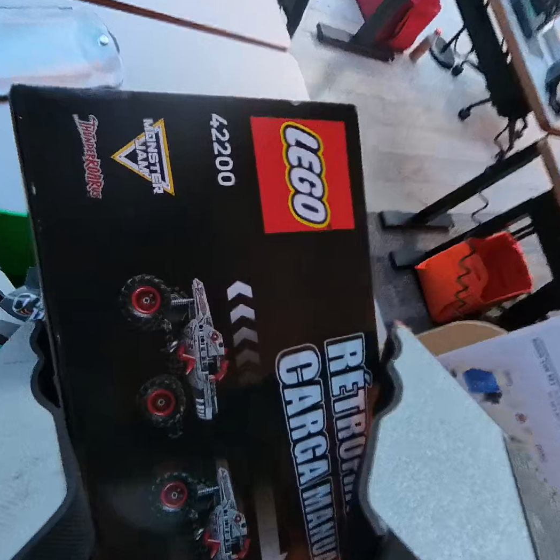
Which one is more in the foreground, the point at (167, 47) or the point at (452, 7)?
[a] the point at (452, 7)
[b] the point at (167, 47)
[b]
Which one is more in the foreground, the point at (53, 540) or the point at (344, 116)?
[a] the point at (344, 116)
[b] the point at (53, 540)
[b]
Which one is more in the foreground, the point at (175, 57) or the point at (80, 206)?
[a] the point at (175, 57)
[b] the point at (80, 206)
[b]
i need the depth for the point at (18, 18)
[a] 252 mm
[b] 540 mm
[c] 118 mm
[d] 55 mm
[b]
What is the distance between the point at (53, 540) and the point at (167, 47), measured point to point?
[a] 413 mm
[b] 738 mm
[b]
Estimate the distance that separates the point at (18, 18) and the point at (452, 7).
[a] 3565 mm
[b] 5610 mm
[c] 2265 mm
[d] 8828 mm
[a]
Estimate how far the point at (175, 57) lies from the point at (80, 206) in the physical scene.
[a] 331 mm
[b] 670 mm
[c] 81 mm
[d] 164 mm
[b]
